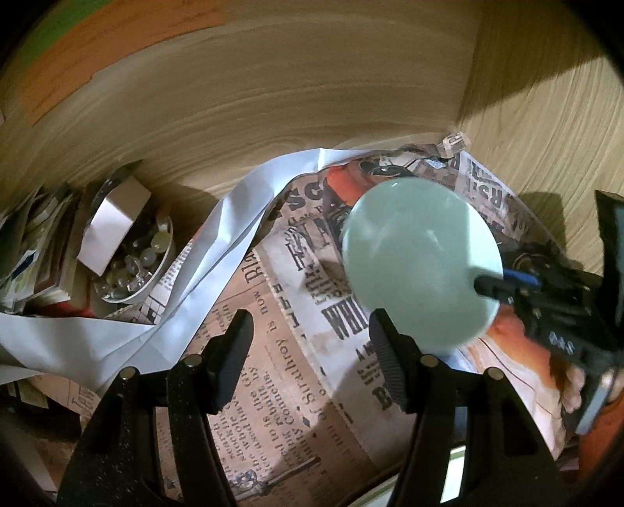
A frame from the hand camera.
pixel (384, 118)/pixel (319, 309) closer to camera: Pixel (319, 309).
3D distance between pixel (323, 63) and pixel (238, 177): 15.0 cm.
viewer distance to pixel (350, 163): 29.2 cm.
camera-nearest of pixel (172, 272) and pixel (238, 177): Pixel (172, 272).
pixel (330, 89) depth from viewpoint: 20.1 cm.
viewer distance to pixel (323, 63): 17.6 cm.
